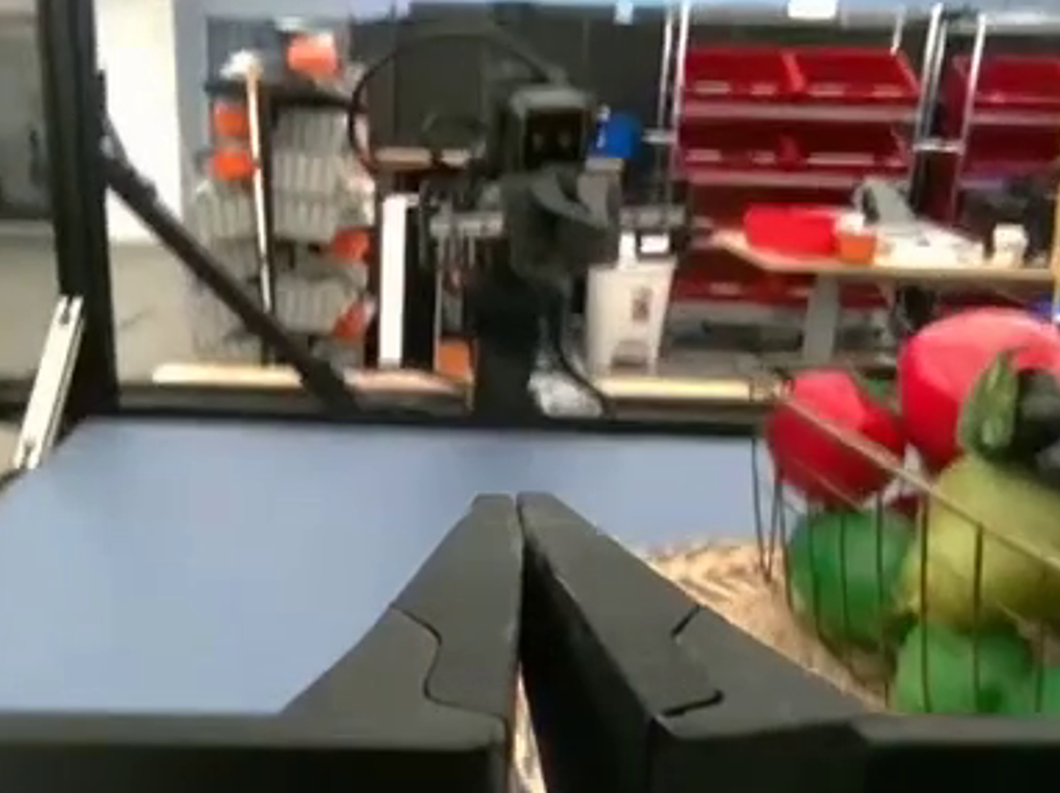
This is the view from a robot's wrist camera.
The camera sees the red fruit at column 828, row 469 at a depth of 0.423 meters.
